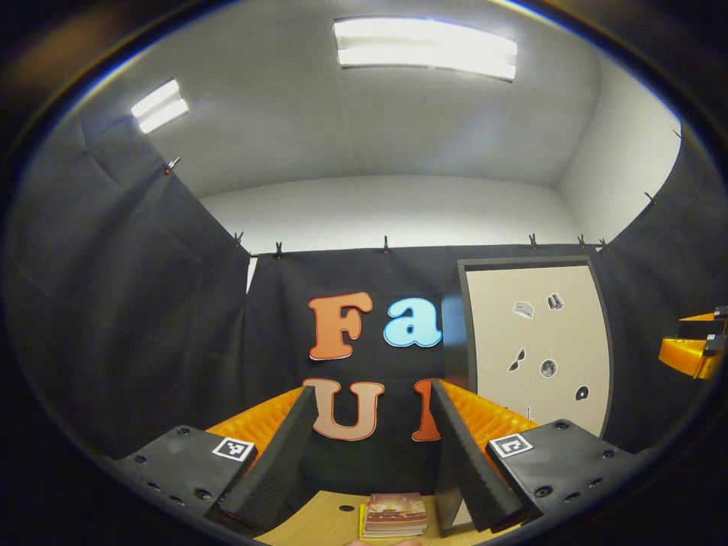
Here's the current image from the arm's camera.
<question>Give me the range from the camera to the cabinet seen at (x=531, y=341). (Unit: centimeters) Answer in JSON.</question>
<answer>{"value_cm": 35.2}</answer>
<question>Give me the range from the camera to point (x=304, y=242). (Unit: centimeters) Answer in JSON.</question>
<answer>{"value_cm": 201.7}</answer>
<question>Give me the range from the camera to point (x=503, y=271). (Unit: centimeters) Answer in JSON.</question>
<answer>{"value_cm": 44.5}</answer>
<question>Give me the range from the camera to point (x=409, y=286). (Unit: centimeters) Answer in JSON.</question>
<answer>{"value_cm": 106.9}</answer>
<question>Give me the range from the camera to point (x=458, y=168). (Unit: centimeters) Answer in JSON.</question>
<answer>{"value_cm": 204.3}</answer>
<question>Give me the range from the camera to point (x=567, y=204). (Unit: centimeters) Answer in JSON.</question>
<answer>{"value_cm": 168.6}</answer>
